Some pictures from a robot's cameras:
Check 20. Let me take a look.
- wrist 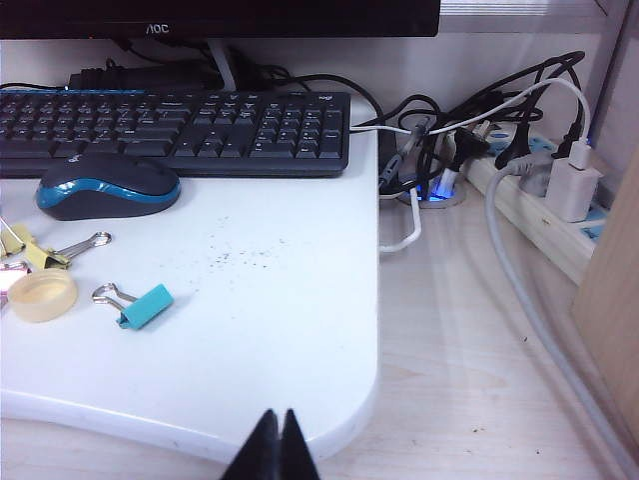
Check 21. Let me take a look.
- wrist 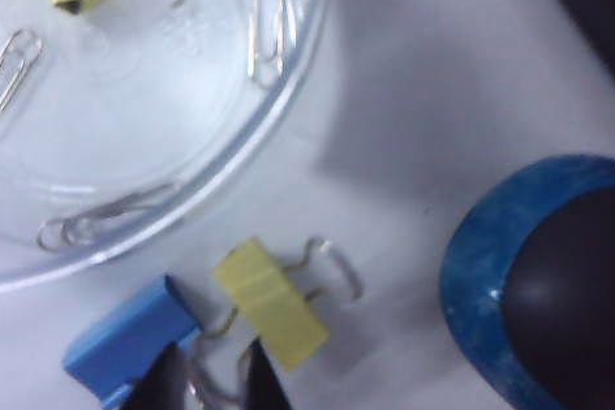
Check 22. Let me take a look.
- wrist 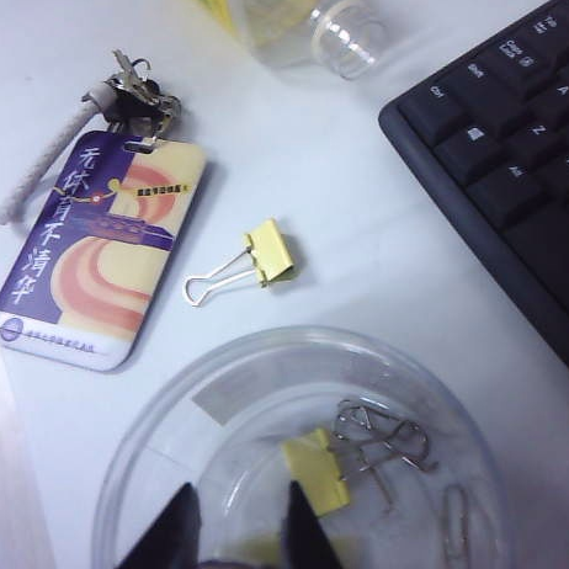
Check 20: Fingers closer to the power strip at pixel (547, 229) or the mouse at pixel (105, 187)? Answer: the mouse
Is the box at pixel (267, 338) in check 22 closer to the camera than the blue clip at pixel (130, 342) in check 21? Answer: no
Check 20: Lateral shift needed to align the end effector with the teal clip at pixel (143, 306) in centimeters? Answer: left by 9 cm
